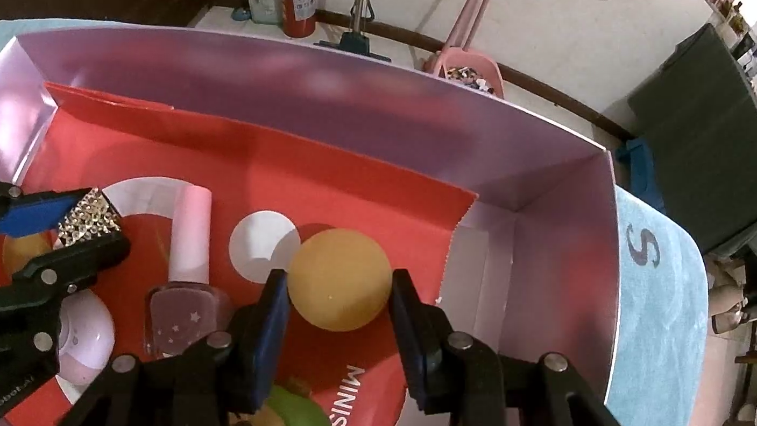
To stop the cylinder at (90, 223) from being pushed sideways into the orange-yellow ball, which side of the cylinder at (90, 223) should a stopper go on, right or left, as the camera sees it?
Right
Listing them right to left as the camera sees them, which should I name first, the cylinder at (90, 223) or the orange-yellow ball?
The orange-yellow ball
